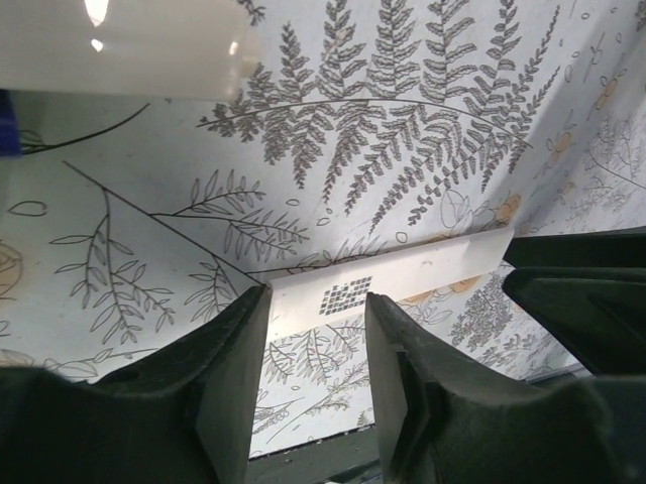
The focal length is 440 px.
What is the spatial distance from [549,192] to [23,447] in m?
0.26

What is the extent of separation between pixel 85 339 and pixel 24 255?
0.107 feet

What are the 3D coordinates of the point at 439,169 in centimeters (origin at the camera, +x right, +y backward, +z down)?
(4.7, -17.5, -2.9)

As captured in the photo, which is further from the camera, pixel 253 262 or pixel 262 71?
pixel 253 262

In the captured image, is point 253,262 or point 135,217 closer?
point 135,217

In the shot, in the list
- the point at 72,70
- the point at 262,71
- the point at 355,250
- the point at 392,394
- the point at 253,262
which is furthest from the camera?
the point at 355,250

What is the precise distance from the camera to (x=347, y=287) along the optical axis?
177mm

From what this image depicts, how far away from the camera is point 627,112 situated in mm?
249

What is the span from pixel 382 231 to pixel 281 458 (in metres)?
0.14

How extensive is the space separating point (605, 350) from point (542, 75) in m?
0.12

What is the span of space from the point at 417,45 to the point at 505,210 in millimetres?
119

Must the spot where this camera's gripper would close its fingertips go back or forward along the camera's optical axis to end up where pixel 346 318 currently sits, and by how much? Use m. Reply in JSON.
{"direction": "forward", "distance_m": 0.044}

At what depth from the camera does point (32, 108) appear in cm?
8.8

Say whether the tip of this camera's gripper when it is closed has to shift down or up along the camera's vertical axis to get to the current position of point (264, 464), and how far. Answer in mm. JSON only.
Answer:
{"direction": "down", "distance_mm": 95}

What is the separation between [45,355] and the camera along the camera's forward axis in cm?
11.9

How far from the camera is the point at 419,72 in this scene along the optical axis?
0.14 m

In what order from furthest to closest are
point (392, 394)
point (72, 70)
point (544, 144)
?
point (544, 144), point (392, 394), point (72, 70)

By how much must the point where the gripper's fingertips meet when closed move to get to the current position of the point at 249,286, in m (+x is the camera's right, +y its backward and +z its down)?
(-0.024, 0.000, -0.005)

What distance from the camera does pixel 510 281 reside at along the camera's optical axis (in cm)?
19.7

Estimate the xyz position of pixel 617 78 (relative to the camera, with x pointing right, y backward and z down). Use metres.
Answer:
(0.151, -0.220, -0.084)

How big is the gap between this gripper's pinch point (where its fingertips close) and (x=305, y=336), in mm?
39

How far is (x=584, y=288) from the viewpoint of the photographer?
18.3 cm

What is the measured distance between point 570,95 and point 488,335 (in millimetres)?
173

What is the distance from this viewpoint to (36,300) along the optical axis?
10.9 cm

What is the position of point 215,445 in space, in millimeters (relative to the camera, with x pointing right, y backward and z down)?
(-18, -72, 34)

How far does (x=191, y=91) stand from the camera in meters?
0.07

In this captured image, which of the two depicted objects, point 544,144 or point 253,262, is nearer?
point 253,262
